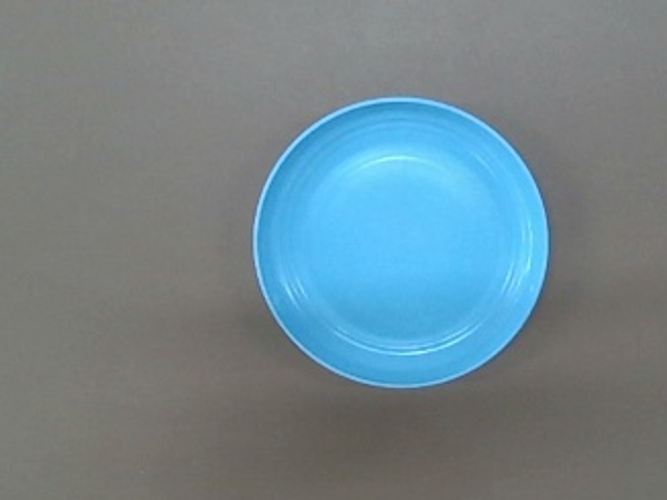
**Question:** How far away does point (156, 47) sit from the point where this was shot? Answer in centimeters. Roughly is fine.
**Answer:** approximately 55cm

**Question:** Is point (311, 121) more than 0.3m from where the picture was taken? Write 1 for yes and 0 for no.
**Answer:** 1

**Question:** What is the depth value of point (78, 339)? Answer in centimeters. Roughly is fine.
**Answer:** approximately 59cm

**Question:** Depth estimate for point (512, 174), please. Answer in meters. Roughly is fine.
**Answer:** approximately 0.52m

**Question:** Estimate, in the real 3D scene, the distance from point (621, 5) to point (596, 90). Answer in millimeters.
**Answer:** approximately 57mm

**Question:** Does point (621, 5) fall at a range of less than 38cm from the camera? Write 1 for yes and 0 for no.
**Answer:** 0

